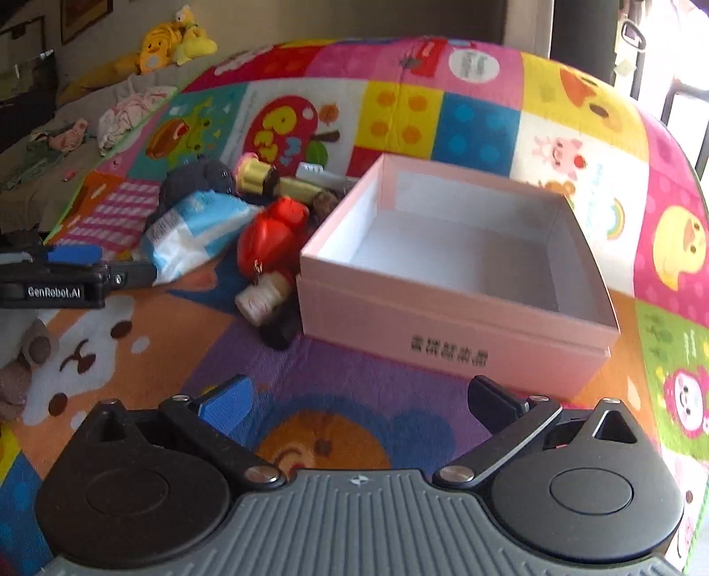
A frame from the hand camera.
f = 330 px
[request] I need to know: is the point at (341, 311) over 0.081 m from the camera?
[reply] Yes.
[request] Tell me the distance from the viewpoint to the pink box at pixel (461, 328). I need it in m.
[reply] 0.177
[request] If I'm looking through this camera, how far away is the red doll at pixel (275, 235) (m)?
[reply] 0.245
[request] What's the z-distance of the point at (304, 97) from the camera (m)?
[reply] 0.396
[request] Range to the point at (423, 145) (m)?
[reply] 0.370
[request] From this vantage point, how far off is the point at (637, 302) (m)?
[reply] 0.301
